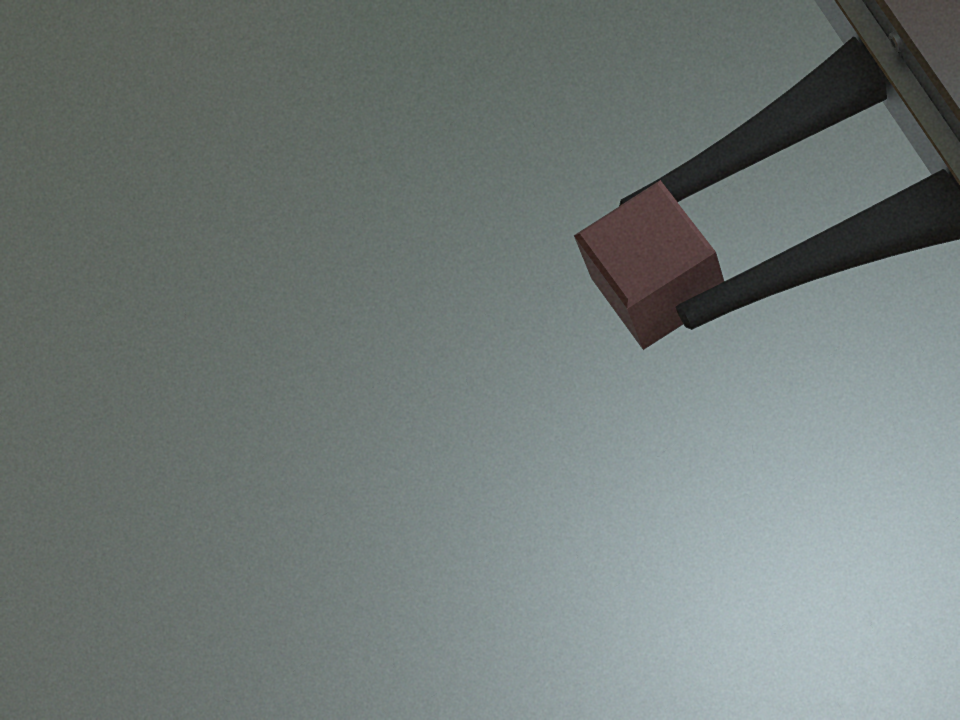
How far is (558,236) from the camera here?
159.9 cm

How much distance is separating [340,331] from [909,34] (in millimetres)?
1118

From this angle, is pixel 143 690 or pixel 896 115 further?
pixel 143 690

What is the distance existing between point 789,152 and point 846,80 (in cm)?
115.7

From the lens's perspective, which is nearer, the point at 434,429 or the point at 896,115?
the point at 896,115

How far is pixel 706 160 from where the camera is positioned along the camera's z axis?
488 millimetres

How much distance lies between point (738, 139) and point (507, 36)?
118.8 cm

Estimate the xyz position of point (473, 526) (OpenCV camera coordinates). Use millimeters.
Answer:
(-5, 126, 1521)

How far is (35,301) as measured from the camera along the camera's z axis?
5.158 feet

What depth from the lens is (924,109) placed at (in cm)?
47.4

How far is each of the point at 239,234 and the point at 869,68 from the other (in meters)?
1.14

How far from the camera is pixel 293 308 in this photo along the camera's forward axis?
5.167 ft

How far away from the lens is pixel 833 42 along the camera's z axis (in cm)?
166.1

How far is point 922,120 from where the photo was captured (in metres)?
0.47

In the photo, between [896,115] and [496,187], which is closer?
[896,115]

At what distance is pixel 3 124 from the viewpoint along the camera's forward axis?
162.1cm

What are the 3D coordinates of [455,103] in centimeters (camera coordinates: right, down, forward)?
(-2.0, -20.9, 163.5)
